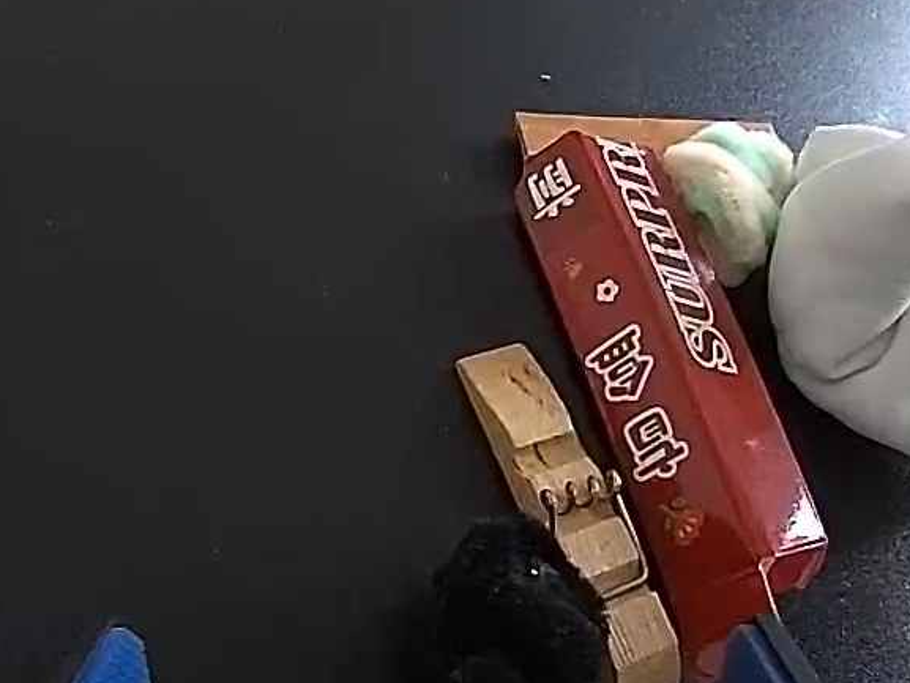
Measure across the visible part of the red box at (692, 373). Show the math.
Physical size ≈ 2.7 cm
Edge pixels: (596, 408), (750, 352)
Size in the image = √((750 - 596)² + (408 - 352)²) = 164 px
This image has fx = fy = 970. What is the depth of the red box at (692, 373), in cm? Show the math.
Depth = focal length · physical size / size in the image = 970 · 2.7 / 164 = 16.0 cm
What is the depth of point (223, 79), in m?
0.17
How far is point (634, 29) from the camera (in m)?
0.20
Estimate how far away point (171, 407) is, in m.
0.14
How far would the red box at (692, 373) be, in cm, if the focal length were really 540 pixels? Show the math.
Depth = focal length · physical size / size in the image = 540 · 2.7 / 164 = 8.9 cm
